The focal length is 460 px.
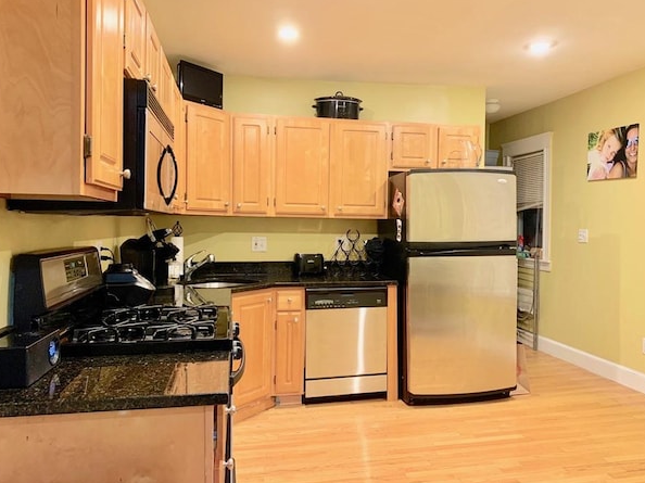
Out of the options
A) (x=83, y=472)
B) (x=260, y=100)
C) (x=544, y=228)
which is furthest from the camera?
(x=544, y=228)

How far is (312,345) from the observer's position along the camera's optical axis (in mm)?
3174

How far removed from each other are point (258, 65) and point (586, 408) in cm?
335

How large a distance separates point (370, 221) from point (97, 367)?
2.81m

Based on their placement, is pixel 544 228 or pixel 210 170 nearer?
pixel 210 170

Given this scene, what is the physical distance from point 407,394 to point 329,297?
2.86 feet

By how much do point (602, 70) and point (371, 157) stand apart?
1.88 metres

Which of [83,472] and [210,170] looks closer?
[83,472]

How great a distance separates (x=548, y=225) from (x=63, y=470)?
444cm

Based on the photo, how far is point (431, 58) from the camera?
3.22m

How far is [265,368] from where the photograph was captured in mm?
3111

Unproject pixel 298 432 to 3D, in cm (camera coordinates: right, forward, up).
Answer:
(-15, 282, -115)

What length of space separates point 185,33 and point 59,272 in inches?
73.4

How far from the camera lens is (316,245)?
12.7 feet

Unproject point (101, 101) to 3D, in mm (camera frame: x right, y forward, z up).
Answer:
(-589, 1246, 373)

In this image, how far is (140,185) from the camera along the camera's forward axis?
1.54 meters

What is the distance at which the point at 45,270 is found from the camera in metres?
1.52

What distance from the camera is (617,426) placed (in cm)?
291

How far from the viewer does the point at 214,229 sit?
3.71 meters

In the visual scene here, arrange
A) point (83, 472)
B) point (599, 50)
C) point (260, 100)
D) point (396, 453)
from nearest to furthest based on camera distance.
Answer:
point (83, 472), point (396, 453), point (599, 50), point (260, 100)

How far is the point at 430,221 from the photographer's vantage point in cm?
313

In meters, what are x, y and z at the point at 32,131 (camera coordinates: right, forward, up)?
(-0.71, 1.14, 0.27)

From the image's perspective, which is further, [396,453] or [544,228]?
[544,228]
